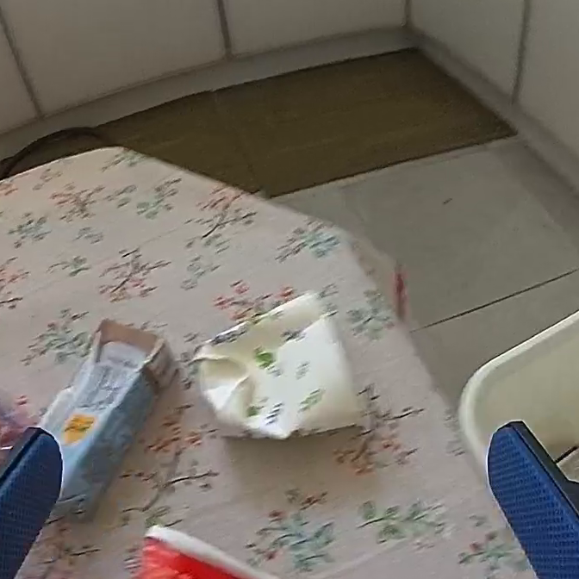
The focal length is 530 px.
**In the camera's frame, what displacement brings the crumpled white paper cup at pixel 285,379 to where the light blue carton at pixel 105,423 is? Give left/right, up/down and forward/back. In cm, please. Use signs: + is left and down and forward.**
(+10.0, +2.5, -1.1)

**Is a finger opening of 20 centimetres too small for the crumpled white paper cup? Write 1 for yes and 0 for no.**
0

